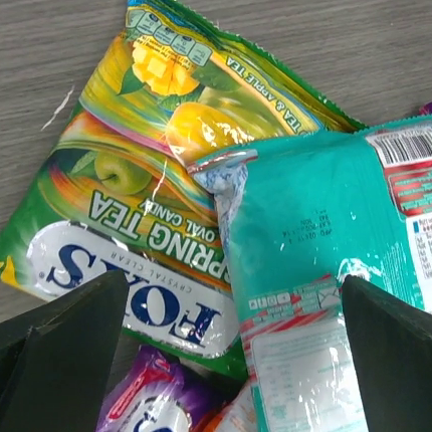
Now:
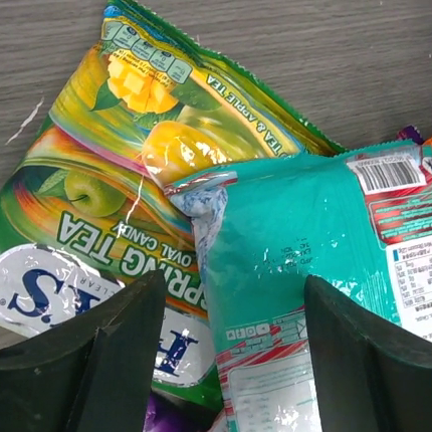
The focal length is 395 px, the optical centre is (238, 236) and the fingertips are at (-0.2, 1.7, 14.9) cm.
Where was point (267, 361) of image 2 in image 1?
[288, 328]
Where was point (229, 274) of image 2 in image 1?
[251, 247]
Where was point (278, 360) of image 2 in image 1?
[299, 328]
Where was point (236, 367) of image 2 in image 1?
[258, 335]
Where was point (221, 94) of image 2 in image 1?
[240, 75]
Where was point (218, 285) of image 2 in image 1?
[240, 257]
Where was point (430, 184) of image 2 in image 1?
out of view
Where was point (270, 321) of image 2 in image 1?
[291, 291]
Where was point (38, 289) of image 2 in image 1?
[73, 263]
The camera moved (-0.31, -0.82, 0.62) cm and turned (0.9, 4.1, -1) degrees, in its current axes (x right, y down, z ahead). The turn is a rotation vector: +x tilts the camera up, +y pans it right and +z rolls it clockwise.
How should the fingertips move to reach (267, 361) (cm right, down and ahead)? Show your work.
Match in image 1: (288, 328)
Lens distortion: small
Without the rotation = (288, 328) rotated by (-0.9, -4.1, 1) degrees = (258, 335)
Shift in y = 335 - 361 = -26 px
Pixels from centre = 335 - 236 = 99 px
Depth = (focal length * move down - pixels from centre * move ahead) / shift = (395 * (-0.82) - 99 * 0.62) / (-26) = (-323.9 - 61.38) / (-26) = -385.28 / (-26) = 14.8 cm
Right of the camera = (x - centre x) * depth / focal length = (267 - 238) * 14.8 / 395 = 1.1 cm
Down from the camera = (y - centre y) * depth / focal length = (361 - 236) * 14.8 / 395 = 4.7 cm
Offset = (right, down, depth) - fingertips = (1.1, 4.7, 14.8) - (-0.2, 1.7, 14.9) = (1.3, 3.0, -0.1) cm
Between the fingers? maybe
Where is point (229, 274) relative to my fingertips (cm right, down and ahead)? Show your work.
Match in image 1: (251, 247)
Lens distortion: small
Without the rotation = (251, 247) rotated by (-0.9, -4.1, 1) degrees = (222, 253)
Shift in y = 253 - 274 = -21 px
Pixels from centre = 253 - 236 = 17 px
Depth = (focal length * move down - pixels from centre * move ahead) / shift = (395 * (-0.82) - 17 * 0.62) / (-21) = (-323.9 - 10.54) / (-21) = -334.44 / (-21) = 15.9 cm
Right of the camera = (x - centre x) * depth / focal length = (229 - 238) * 15.9 / 395 = -0.4 cm
Down from the camera = (y - centre y) * depth / focal length = (274 - 236) * 15.9 / 395 = 1.5 cm
Offset = (right, down, depth) - fingertips = (-0.4, 1.5, 15.9) - (-0.2, 1.7, 14.9) = (-0.2, -0.2, 1.0) cm
Between the fingers? maybe
